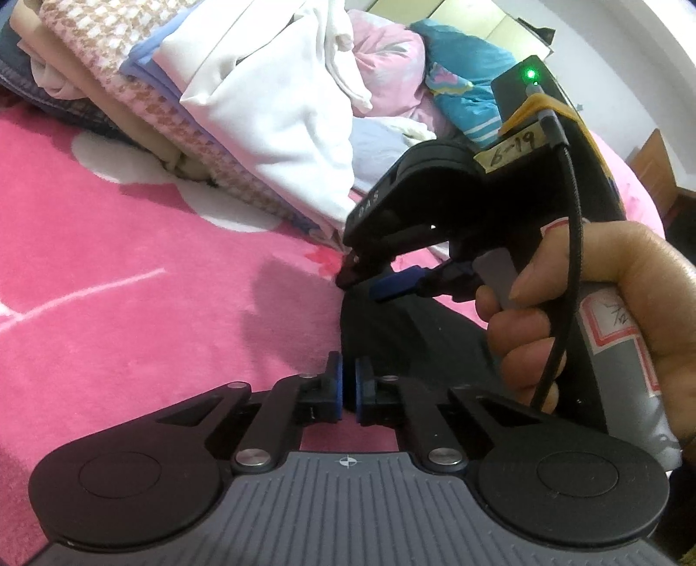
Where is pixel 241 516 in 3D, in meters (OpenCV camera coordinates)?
(-0.019, 0.041, 0.046)

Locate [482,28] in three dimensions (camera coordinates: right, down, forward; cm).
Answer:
(79.8, -154.9, 138.2)

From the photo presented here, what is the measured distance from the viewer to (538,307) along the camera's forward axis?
0.362 ft

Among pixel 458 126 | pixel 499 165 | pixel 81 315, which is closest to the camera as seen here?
pixel 81 315

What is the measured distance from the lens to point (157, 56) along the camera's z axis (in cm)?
11.1

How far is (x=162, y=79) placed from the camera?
4.79 inches

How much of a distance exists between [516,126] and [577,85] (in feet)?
8.768

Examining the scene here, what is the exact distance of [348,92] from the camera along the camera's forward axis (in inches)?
11.24

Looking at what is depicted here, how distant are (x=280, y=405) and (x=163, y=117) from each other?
0.166 metres

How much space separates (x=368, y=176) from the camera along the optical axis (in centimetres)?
42.4

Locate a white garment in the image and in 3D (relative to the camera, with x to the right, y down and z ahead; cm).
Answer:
(270, 131), at (-4.6, -9.0, 17.2)

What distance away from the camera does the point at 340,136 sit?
10.11 inches

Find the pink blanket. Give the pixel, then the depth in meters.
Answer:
(131, 270), 0.122 meters

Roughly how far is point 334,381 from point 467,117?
0.731 meters

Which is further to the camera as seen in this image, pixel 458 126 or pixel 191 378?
pixel 458 126

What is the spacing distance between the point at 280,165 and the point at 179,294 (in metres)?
0.104

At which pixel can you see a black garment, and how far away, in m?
(392, 335), 0.192 m

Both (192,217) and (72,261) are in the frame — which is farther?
(192,217)

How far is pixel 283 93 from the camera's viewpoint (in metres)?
0.170

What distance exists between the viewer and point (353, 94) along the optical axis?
293 mm
